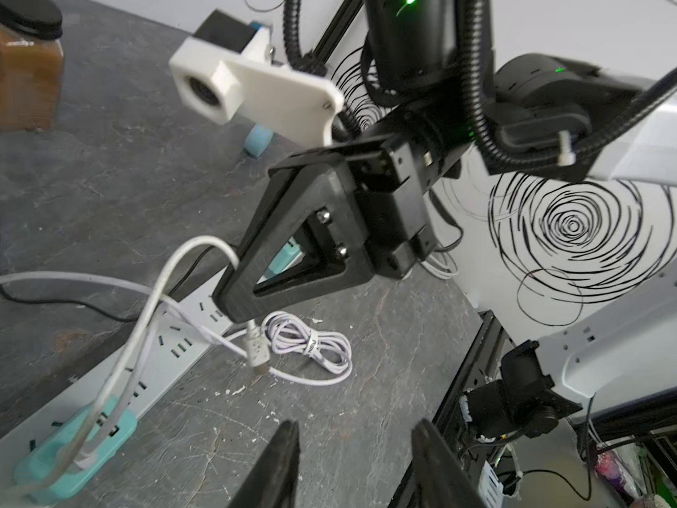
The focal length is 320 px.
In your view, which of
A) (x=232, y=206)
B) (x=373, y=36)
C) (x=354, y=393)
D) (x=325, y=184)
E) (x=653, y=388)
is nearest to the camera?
(x=325, y=184)

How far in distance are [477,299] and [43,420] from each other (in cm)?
74.4

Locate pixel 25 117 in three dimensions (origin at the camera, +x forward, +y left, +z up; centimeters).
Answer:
(29.5, 27.4, 11.3)

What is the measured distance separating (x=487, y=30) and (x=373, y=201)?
112mm

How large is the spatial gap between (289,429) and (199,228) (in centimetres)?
32.3

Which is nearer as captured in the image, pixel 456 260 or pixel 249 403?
pixel 249 403

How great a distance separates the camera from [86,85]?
0.377 metres

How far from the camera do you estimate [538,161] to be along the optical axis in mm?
188

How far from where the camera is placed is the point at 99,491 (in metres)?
0.218

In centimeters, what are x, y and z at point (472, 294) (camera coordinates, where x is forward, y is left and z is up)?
(75.3, -31.8, -8.8)

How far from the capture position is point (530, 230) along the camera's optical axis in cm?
65.2

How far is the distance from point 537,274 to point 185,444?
2.233ft

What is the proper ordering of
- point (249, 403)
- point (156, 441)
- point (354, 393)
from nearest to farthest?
point (156, 441) → point (249, 403) → point (354, 393)

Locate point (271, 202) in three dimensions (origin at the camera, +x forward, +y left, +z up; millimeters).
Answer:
(166, 34, 25)

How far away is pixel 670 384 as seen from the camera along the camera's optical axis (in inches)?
22.42

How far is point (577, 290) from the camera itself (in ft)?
2.066

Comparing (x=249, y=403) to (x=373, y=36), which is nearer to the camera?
(x=373, y=36)

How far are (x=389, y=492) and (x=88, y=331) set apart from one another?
0.313 meters

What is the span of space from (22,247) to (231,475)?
23.2 centimetres

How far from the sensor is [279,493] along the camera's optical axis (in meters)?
0.071

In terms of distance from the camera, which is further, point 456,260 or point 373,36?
point 456,260

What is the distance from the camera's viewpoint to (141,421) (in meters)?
0.250

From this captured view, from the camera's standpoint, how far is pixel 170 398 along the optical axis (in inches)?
10.53
